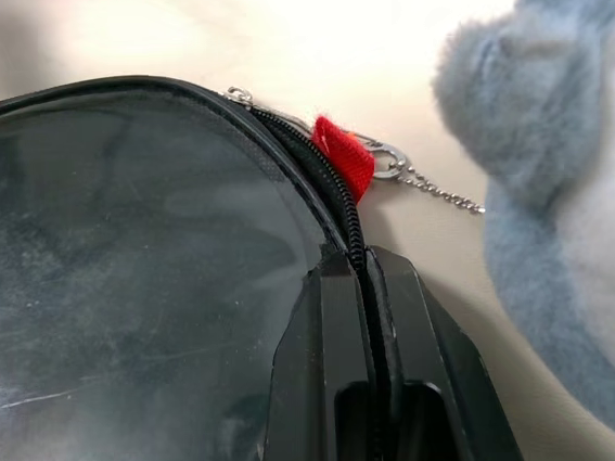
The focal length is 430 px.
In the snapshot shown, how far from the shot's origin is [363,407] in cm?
6.2

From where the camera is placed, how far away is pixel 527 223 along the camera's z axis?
0.224 ft

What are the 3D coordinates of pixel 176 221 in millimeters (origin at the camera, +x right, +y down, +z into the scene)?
(-35, -2, 115)

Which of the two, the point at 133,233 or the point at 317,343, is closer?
the point at 317,343

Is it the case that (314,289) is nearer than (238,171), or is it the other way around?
(314,289)

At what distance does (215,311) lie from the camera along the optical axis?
0.330 ft

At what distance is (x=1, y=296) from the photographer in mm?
117

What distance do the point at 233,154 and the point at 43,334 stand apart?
0.07 metres

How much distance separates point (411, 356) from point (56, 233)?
10.7 centimetres

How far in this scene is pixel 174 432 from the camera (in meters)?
0.09

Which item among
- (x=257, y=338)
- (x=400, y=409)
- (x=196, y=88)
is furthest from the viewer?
(x=196, y=88)

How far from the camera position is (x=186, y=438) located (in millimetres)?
89

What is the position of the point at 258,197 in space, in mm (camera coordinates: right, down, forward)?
(-13, -8, 112)

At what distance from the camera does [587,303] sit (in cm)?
6.4

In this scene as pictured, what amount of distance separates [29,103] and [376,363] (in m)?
0.16

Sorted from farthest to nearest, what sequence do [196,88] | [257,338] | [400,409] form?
[196,88]
[257,338]
[400,409]

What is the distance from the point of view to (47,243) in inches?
4.82

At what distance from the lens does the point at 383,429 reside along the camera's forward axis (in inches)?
2.50

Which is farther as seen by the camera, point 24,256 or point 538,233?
point 24,256

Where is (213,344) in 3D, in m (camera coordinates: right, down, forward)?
(-0.021, 0.026, 0.097)

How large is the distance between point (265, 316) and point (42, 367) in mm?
56

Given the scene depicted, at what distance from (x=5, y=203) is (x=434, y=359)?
0.445 ft

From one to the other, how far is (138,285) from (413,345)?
74mm
